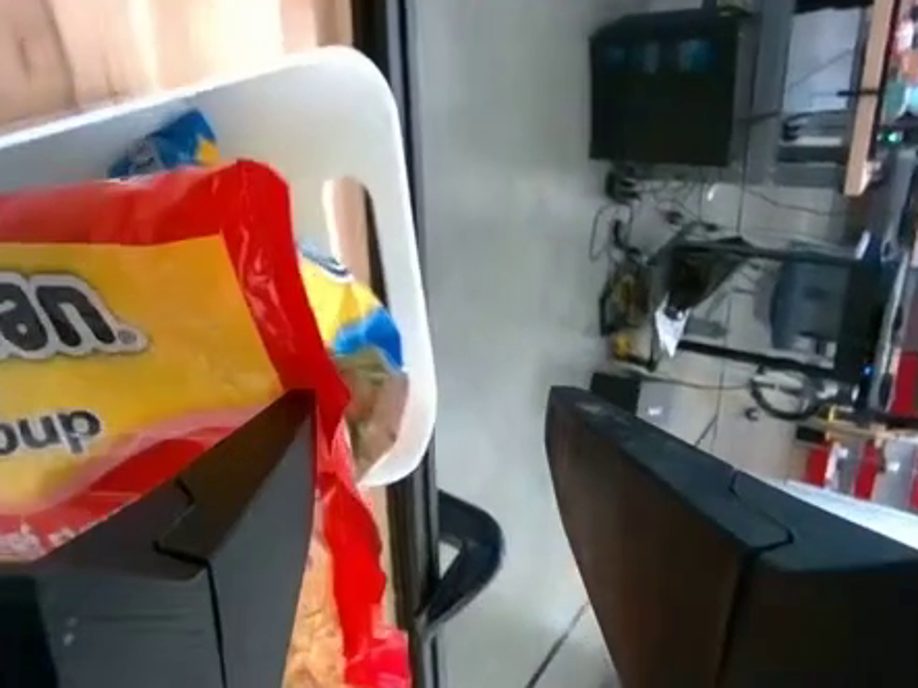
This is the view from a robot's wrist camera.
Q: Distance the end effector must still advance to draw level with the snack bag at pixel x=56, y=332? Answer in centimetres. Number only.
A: 0.7
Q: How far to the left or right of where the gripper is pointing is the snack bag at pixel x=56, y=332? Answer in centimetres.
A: 6.4 left
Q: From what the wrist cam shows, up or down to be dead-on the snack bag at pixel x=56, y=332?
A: up
